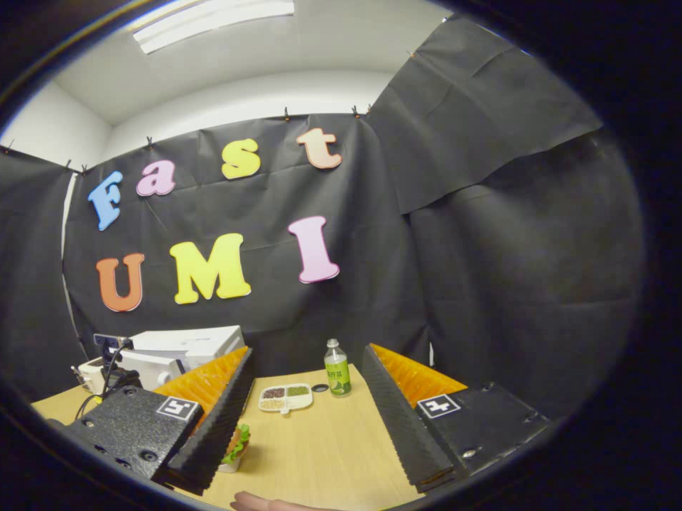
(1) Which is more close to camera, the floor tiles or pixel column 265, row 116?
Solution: not visible
